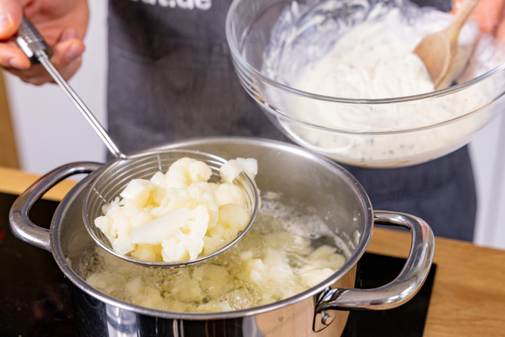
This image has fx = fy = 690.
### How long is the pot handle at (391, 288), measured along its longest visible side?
~9.7 centimetres

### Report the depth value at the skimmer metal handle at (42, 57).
~58.8 centimetres

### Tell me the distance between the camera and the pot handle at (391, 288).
~43.3 centimetres

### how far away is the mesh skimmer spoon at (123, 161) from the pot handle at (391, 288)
~23.5 centimetres

